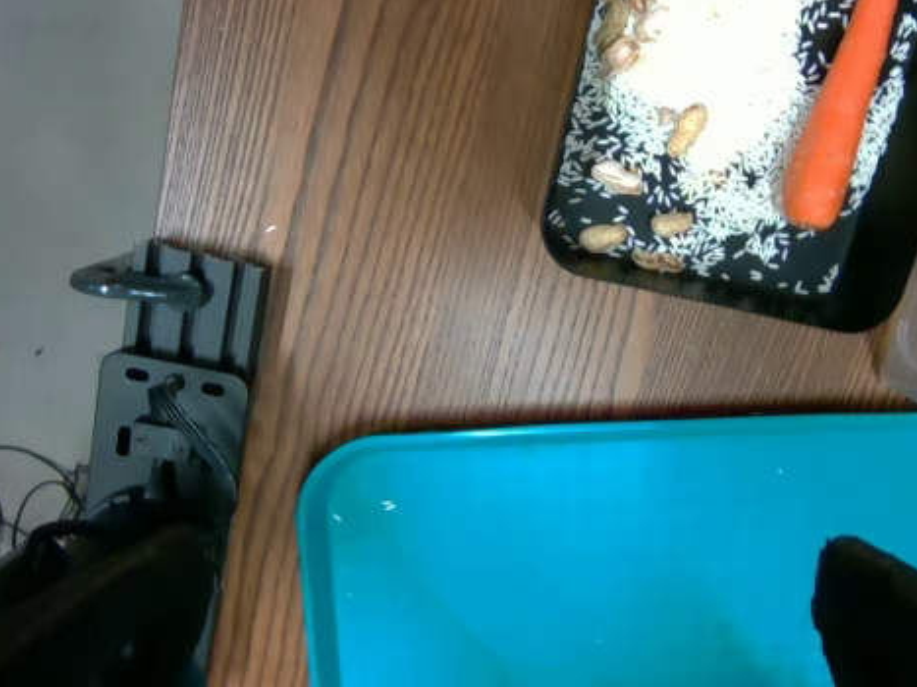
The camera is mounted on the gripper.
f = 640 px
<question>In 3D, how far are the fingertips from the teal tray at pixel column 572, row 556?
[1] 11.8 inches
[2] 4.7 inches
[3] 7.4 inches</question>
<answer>1</answer>
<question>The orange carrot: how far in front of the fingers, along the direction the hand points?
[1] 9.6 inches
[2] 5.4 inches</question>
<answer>1</answer>
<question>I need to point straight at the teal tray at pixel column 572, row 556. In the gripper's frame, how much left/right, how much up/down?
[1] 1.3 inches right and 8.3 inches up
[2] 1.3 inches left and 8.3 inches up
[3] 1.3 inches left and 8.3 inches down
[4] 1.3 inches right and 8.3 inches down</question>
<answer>4</answer>
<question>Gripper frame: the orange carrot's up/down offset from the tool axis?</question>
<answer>0.3 inches up</answer>
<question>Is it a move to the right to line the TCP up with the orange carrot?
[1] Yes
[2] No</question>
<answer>1</answer>
